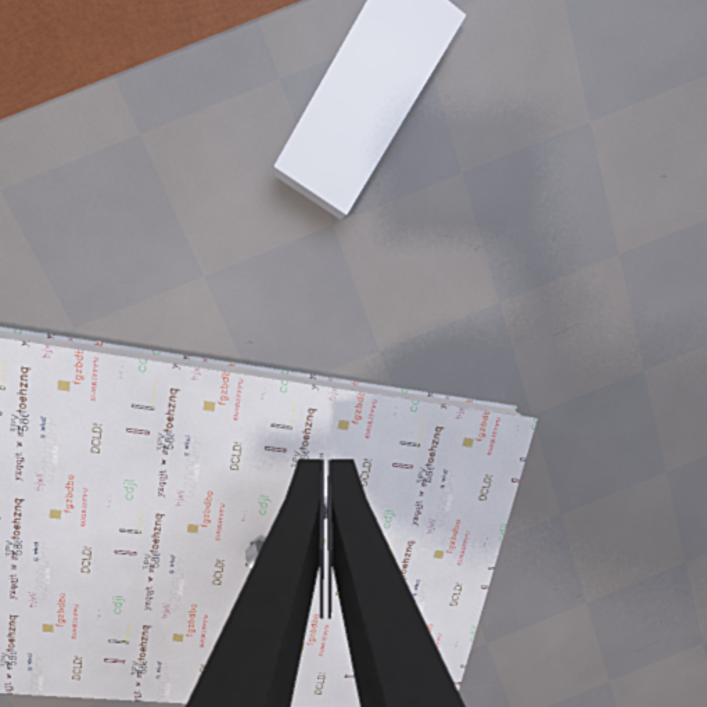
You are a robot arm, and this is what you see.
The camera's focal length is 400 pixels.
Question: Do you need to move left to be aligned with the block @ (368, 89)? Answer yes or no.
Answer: no

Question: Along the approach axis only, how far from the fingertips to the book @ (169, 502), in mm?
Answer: 36

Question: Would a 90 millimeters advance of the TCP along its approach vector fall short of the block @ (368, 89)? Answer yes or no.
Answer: no

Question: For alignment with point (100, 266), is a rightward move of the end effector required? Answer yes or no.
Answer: no

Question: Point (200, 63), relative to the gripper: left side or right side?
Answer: left

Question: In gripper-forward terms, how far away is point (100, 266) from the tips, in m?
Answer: 0.058

